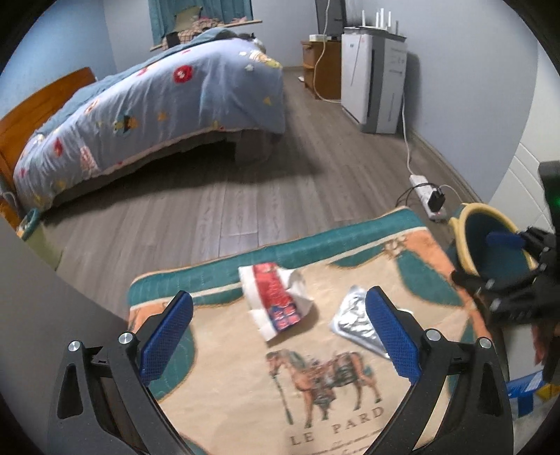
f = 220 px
[request] What is the depth value of pixel x=441, y=242?
Options: 22.3 inches | 11.6 inches | 42.9 inches
[reply] 22.3 inches
[request] Please determine how far apart pixel x=438, y=225 and pixel x=371, y=175 are.
Options: 40.2 inches | 13.2 inches | 7.5 inches | 23.0 inches
[reply] 13.2 inches
[request] How far away does pixel x=371, y=175 sit from the point where this was shot?
Options: 47.6 inches | 31.3 inches
[reply] 31.3 inches
[request] What's the distance to pixel x=314, y=261 from the camera position?
Options: 3.3 inches | 11.6 inches | 1.7 inches | 6.2 inches
[reply] 11.6 inches
[request] Figure out the depth difference between pixel x=396, y=166 and the closer pixel x=438, y=225
Options: 16.8 inches | 8.6 inches
[reply] 8.6 inches
[request] Depth-wise, which is further back, pixel x=235, y=412 or pixel x=149, y=298?
Options: pixel x=235, y=412 | pixel x=149, y=298
[reply] pixel x=149, y=298
[request] Pixel x=441, y=242 from pixel x=149, y=298, distance?
Options: 31.1 inches | 14.5 inches
[reply] 31.1 inches
